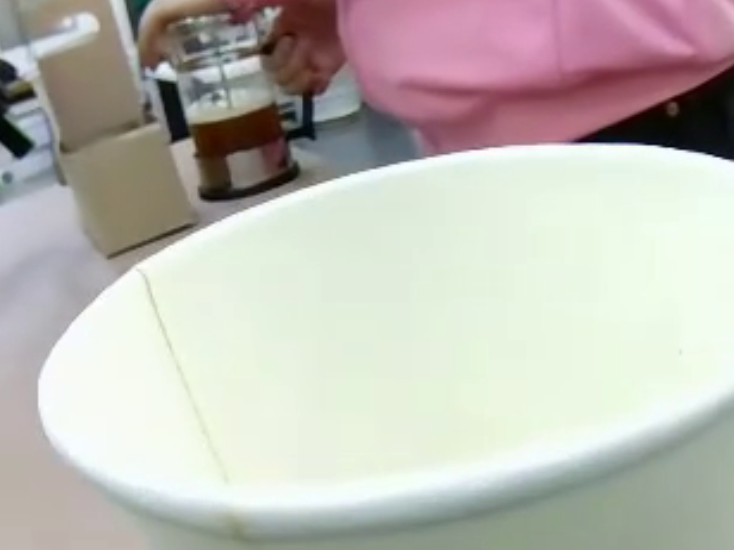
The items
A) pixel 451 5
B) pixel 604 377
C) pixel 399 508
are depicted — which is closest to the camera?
pixel 399 508

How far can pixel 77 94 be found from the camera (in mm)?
740

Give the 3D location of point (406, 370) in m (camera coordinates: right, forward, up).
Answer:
(0.006, 0.135, -0.015)

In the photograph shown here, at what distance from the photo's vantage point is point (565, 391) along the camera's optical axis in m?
0.130

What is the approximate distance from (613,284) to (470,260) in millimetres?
23

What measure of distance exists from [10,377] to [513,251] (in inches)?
18.48

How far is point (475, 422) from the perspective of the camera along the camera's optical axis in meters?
0.136

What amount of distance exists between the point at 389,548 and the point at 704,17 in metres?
0.609

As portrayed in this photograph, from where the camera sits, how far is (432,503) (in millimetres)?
60

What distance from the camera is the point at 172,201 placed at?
0.719m

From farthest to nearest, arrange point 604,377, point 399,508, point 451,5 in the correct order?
1. point 451,5
2. point 604,377
3. point 399,508

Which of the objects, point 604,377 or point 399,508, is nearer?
point 399,508

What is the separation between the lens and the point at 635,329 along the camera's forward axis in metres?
0.120

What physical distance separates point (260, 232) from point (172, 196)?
24.11 inches

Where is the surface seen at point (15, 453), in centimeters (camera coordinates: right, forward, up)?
(-18.7, 42.6, -9.1)

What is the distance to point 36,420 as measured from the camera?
0.459 m

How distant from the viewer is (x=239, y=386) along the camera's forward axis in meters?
0.124

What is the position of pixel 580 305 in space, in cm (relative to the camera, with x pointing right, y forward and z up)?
(3.2, 12.6, -0.4)

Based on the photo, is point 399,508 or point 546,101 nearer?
point 399,508

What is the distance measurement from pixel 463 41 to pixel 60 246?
41.5cm

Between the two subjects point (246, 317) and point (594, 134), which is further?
point (594, 134)

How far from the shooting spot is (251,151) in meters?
0.785

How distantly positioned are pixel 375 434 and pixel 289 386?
17 mm
